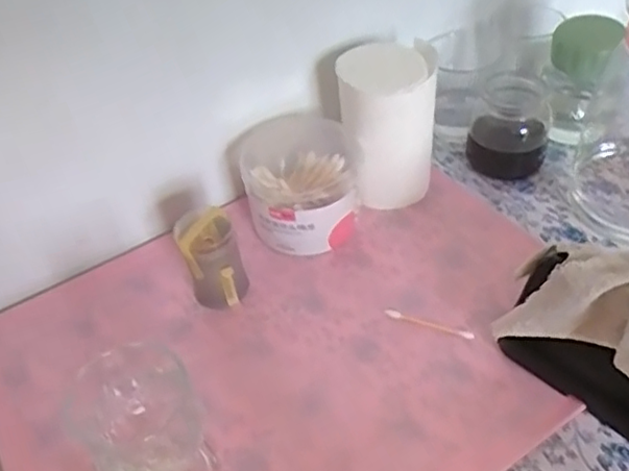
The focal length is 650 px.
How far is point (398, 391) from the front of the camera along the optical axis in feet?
1.505

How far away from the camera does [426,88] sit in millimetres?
548

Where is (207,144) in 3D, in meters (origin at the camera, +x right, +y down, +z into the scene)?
(-0.089, -0.075, 0.534)

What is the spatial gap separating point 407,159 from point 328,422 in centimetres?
25.2

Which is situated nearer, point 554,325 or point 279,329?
point 554,325

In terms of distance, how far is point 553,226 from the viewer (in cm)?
57.1

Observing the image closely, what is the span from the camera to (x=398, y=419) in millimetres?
442

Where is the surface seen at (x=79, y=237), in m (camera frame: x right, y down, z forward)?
(-0.201, 0.001, 0.555)

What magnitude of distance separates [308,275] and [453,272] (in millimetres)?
122

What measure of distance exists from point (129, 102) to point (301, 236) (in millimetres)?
194

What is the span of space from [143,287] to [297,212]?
0.142 meters

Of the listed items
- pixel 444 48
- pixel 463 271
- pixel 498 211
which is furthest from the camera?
pixel 444 48

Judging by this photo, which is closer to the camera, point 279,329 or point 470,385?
point 470,385

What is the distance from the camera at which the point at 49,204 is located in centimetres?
50.1

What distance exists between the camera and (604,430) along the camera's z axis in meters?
0.430

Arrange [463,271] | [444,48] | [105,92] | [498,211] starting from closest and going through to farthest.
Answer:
[105,92] → [463,271] → [498,211] → [444,48]

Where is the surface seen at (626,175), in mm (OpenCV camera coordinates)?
(293, -56, 604)

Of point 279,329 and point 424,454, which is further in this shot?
point 279,329

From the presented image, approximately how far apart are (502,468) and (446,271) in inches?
7.01

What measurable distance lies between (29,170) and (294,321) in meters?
0.222

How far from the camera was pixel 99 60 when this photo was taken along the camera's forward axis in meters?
0.314

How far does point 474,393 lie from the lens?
1.483ft

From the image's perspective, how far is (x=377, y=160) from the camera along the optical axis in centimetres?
57.1
